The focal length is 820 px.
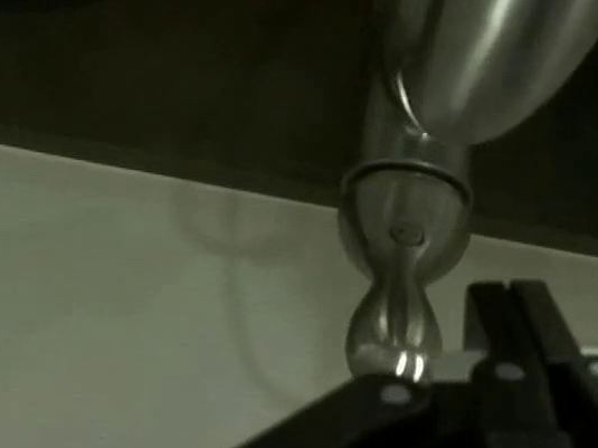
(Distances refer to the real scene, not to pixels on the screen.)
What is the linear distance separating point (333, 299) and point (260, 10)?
155 millimetres

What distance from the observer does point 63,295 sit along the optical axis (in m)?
0.391

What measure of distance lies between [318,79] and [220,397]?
0.165m

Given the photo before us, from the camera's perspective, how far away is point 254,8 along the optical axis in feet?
1.414

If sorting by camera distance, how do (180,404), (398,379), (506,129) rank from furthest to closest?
(180,404), (506,129), (398,379)

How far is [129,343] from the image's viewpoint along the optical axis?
38.4 centimetres

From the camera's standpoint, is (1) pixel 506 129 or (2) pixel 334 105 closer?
(1) pixel 506 129

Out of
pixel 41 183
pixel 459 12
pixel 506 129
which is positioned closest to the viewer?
pixel 459 12

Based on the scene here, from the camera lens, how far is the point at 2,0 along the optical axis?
1.394 ft

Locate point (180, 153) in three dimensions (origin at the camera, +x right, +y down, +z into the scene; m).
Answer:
(-0.057, -0.034, 0.410)

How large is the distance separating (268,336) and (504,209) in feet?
0.435

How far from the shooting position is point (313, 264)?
40.1 cm

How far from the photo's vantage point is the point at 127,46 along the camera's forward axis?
0.424m

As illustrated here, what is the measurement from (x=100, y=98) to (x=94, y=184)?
0.043 m

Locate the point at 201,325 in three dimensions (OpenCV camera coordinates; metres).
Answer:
(-0.045, 0.048, 0.388)

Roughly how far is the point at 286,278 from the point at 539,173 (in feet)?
0.451

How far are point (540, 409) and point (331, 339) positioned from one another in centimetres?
27.7

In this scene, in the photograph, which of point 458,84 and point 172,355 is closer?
point 458,84

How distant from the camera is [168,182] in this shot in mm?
413

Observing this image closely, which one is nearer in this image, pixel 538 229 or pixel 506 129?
pixel 506 129

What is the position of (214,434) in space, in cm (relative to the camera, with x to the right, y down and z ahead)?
(-3.8, 9.5, 37.1)

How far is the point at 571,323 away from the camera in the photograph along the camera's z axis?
0.397m

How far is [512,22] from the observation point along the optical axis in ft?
0.477
